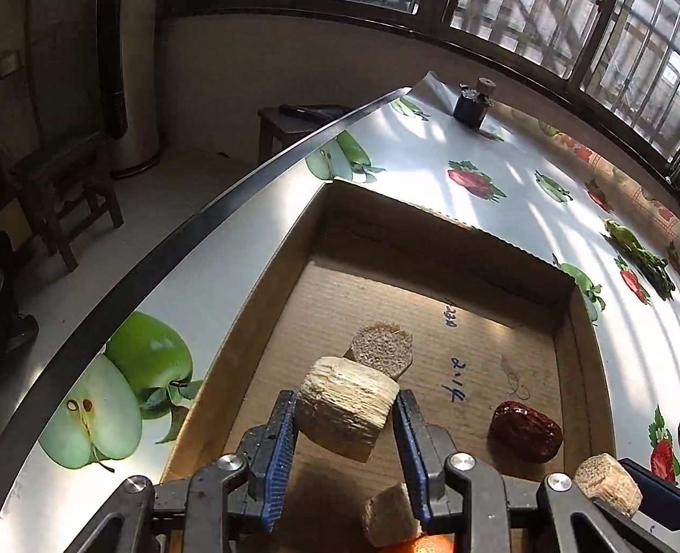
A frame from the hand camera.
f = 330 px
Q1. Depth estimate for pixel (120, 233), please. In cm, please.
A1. 121.4 centimetres

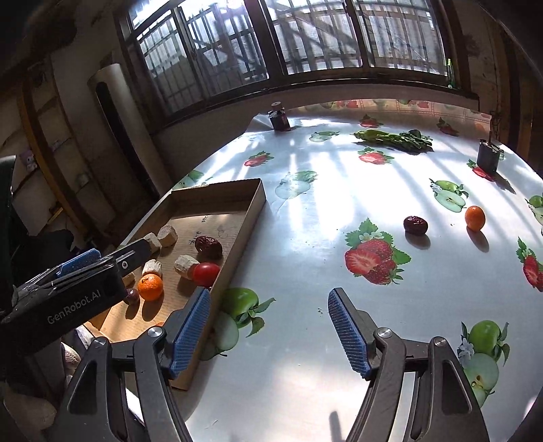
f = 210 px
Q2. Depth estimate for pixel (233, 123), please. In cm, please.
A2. 139.7 centimetres

